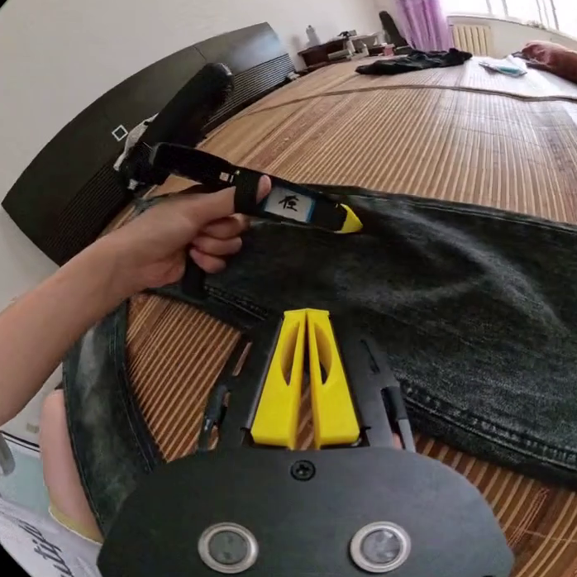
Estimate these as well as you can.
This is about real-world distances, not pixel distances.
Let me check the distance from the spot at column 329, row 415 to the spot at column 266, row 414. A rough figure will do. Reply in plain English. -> The segment joining the spot at column 329, row 415 and the spot at column 266, row 414 has a length of 2 cm.
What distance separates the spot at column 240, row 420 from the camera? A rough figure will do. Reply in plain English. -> The camera sees the spot at column 240, row 420 at a depth of 6 cm.
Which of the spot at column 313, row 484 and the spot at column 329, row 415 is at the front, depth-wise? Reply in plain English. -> Checking the spot at column 313, row 484 against the spot at column 329, row 415, the one with less depth is the spot at column 313, row 484.
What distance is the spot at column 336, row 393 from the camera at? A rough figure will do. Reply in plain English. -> The depth of the spot at column 336, row 393 is 7 cm.
